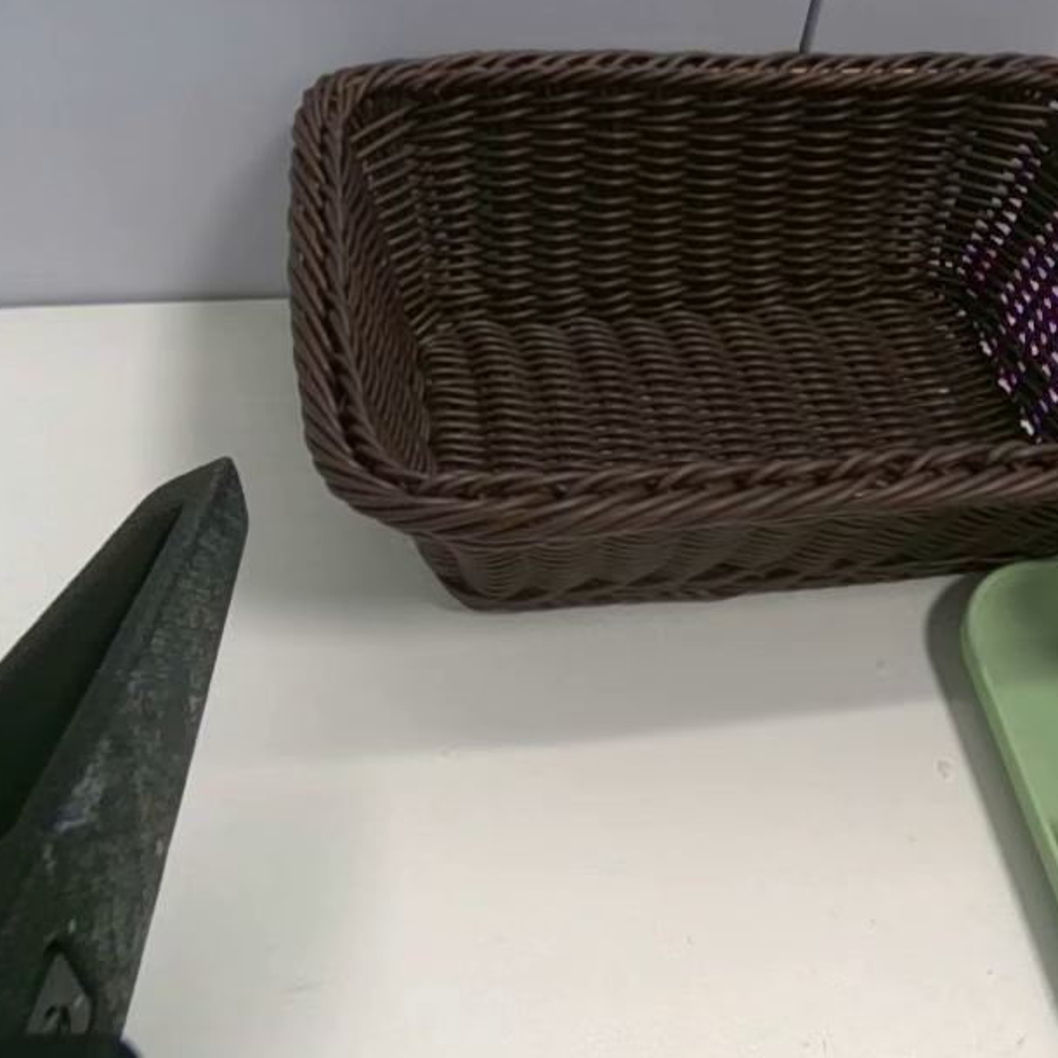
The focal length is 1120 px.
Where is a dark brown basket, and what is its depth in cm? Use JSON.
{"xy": [751, 311], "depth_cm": 45.9}
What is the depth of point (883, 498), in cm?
28.9
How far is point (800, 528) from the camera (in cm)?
33.0
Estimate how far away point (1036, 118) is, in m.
0.42
